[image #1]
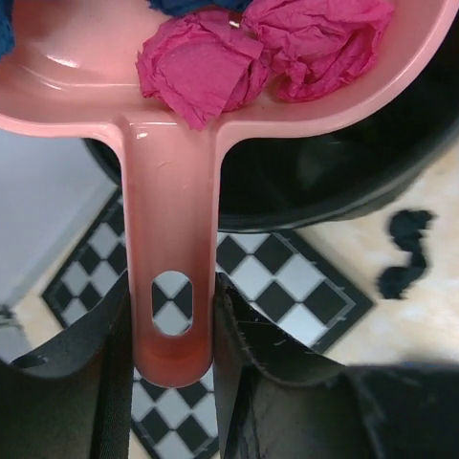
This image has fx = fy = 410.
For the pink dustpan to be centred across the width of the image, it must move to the right.
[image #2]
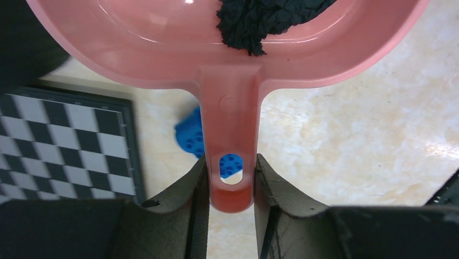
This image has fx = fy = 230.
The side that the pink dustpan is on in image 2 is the left.
